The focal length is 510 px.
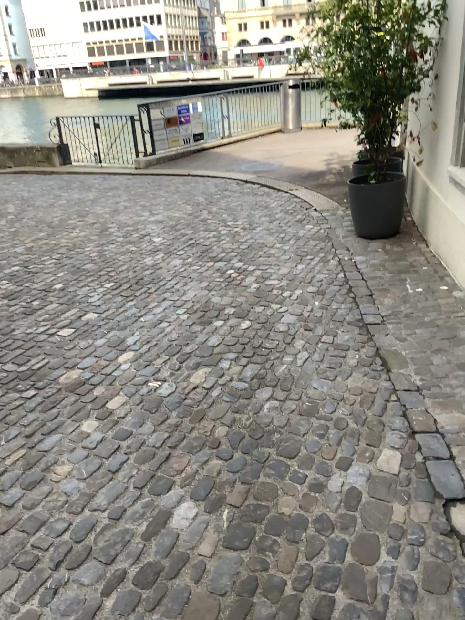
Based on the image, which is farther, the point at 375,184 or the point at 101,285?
the point at 375,184

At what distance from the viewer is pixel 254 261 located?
4.70 metres

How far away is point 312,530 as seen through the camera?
1868 mm

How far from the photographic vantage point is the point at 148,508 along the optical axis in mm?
2010

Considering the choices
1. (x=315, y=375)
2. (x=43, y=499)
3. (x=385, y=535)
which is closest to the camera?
(x=385, y=535)

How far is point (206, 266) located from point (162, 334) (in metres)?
1.35

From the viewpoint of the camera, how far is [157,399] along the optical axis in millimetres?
2719

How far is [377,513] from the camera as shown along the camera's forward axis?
192cm

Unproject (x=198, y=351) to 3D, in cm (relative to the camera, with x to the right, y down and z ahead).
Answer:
(-20, 30, 318)

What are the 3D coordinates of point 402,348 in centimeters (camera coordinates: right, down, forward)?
(101, 27, 306)

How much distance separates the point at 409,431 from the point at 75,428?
1.59 metres

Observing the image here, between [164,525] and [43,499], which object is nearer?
[164,525]

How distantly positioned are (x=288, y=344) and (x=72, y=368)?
1320 millimetres

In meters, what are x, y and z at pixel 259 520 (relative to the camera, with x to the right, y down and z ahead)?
(0.10, 0.81, 1.92)

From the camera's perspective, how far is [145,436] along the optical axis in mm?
2438

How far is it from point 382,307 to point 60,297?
2.54 metres

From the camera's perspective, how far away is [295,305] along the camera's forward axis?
377cm

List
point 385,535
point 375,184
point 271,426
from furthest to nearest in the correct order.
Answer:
point 375,184
point 271,426
point 385,535

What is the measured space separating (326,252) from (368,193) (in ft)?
2.18

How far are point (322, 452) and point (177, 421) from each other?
72cm

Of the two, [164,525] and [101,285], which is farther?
[101,285]

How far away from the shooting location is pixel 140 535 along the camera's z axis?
1.89 metres

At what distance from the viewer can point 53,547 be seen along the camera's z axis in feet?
6.11
